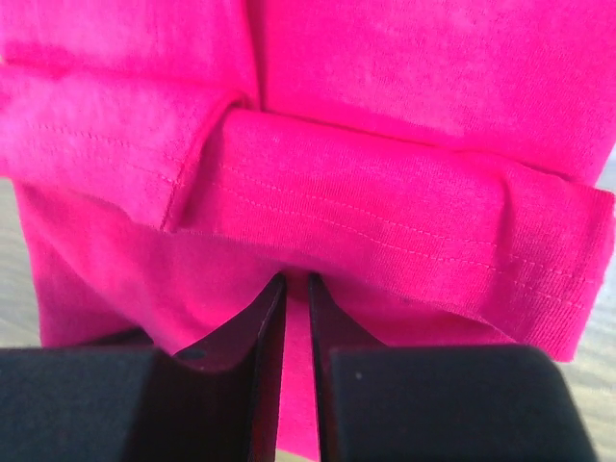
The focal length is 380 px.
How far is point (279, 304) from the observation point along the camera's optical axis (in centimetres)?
12.1

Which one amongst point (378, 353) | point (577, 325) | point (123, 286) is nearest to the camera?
point (378, 353)

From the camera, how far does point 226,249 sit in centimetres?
14.3

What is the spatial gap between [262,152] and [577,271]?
0.294ft

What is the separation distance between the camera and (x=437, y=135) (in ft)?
0.377

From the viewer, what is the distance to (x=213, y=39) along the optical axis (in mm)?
118

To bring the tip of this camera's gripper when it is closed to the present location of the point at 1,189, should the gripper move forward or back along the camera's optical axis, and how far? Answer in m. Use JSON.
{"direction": "forward", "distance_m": 0.029}

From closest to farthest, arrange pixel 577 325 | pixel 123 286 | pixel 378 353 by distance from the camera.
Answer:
pixel 378 353 < pixel 577 325 < pixel 123 286

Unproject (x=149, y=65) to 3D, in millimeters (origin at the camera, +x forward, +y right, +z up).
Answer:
(126, -54, 56)

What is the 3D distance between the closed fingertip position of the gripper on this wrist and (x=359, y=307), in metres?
0.027

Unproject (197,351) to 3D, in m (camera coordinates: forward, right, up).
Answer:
(0.076, -0.023, -0.024)

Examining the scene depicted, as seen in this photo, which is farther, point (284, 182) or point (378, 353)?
point (284, 182)

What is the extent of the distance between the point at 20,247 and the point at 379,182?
18.7 centimetres

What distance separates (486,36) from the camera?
0.105 m

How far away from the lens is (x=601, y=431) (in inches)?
5.76

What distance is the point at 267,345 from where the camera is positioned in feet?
0.303

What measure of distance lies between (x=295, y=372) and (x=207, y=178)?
0.083 meters

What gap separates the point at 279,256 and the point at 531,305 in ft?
0.257

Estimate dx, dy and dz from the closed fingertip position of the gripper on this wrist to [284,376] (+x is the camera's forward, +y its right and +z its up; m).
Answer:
(0.001, -0.005, -0.037)

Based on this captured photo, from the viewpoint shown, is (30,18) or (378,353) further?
(30,18)

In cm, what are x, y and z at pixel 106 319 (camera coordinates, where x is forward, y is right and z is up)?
(16.8, -9.0, -3.8)

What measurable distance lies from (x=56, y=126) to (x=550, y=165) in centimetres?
15.0

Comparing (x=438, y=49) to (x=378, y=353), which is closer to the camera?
(x=378, y=353)

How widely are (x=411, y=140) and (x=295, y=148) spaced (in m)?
0.037

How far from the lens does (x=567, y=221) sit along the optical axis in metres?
0.096

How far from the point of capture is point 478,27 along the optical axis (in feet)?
0.344

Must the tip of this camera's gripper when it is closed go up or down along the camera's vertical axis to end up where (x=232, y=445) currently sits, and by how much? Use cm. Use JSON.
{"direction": "down", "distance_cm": 1.7}
